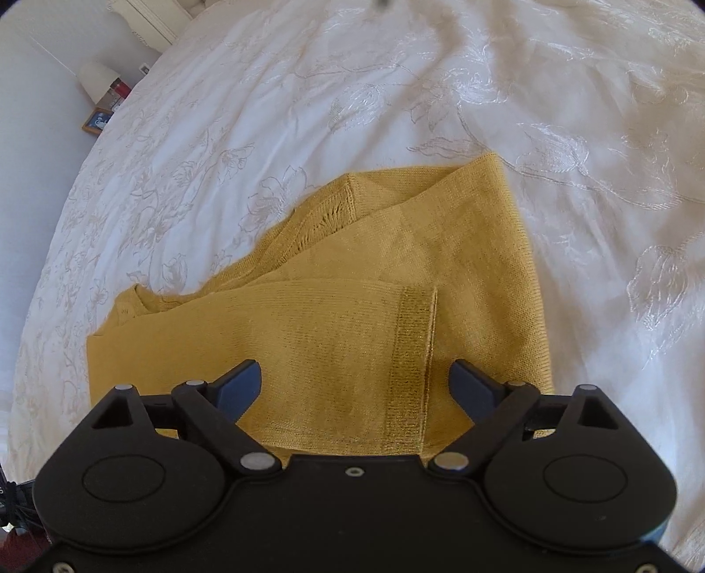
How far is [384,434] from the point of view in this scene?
144mm

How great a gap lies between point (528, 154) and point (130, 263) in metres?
0.40

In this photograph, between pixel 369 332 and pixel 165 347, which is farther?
pixel 165 347

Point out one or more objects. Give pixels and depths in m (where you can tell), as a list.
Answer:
- sweater (331, 318): 0.175 m
- ribbed sleeve cuff (412, 375): 0.148 m
- lamp (99, 79)

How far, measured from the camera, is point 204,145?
337 millimetres

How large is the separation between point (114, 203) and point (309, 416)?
509 millimetres

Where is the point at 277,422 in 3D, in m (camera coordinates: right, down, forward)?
(-0.044, 0.074, 0.168)

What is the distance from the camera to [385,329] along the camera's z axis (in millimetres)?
161

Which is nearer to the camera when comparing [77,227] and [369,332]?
[369,332]

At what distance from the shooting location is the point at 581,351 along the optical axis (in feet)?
0.40

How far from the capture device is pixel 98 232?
42.2 cm

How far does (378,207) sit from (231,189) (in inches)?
6.09

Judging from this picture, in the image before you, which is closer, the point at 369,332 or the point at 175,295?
the point at 369,332

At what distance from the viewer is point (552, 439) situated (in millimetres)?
57

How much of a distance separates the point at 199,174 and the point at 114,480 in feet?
1.11

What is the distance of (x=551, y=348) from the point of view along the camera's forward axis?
129 millimetres

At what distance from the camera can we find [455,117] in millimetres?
190

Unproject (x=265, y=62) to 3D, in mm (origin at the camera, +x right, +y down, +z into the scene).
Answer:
(-133, -331, 381)
